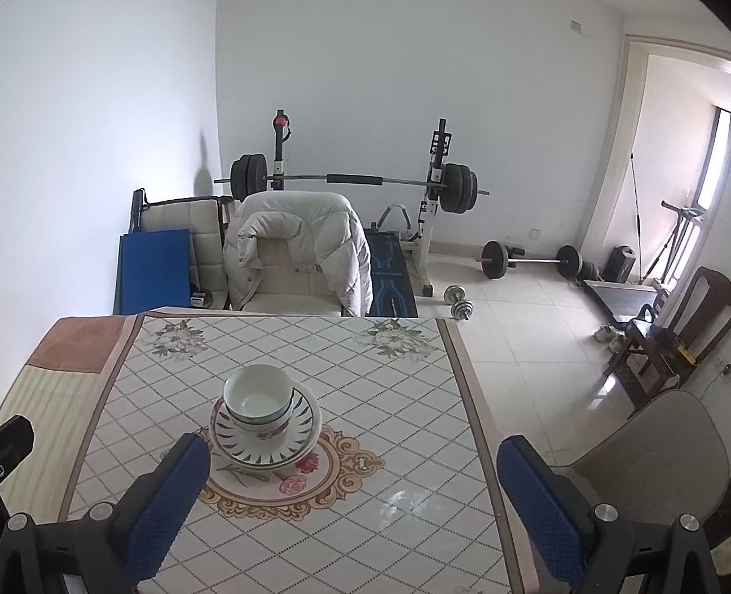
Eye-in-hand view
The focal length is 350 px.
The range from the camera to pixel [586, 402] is 1.59 metres.
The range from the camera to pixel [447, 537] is 0.45 metres.
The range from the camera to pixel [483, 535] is 0.45 metres.
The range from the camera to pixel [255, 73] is 1.89 metres.
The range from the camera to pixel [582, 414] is 1.52 metres.
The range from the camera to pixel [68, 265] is 0.82 metres.
